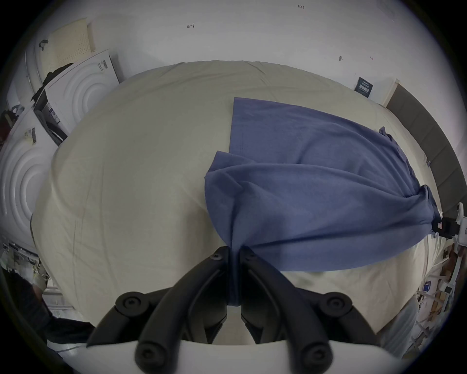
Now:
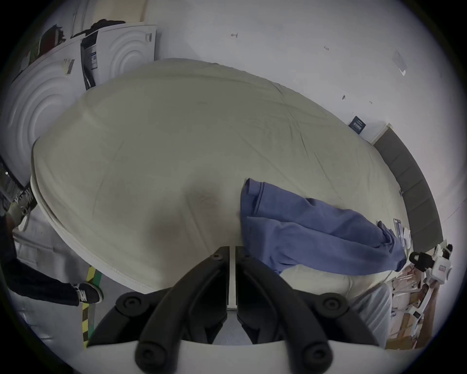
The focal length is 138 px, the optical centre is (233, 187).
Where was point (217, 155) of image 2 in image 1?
[148, 245]
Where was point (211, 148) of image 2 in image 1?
[140, 233]
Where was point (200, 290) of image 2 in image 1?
on the gripper
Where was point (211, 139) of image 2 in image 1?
[140, 215]
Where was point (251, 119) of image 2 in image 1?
[203, 142]
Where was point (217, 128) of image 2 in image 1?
[149, 188]
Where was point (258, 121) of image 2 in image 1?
[216, 141]
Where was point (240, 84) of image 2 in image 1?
[200, 82]
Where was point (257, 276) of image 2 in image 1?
on the gripper
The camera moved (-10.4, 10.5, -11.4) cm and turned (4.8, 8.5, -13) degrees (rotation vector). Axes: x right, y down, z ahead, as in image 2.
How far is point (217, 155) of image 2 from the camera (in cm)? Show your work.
Match in image 1: (148, 245)
Lens distortion: too large to triangulate
Depth by eye ≈ 22.4 cm
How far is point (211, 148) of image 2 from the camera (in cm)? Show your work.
Match in image 1: (140, 233)
Lens distortion: too large to triangulate
Depth by eye ≈ 22.9 cm
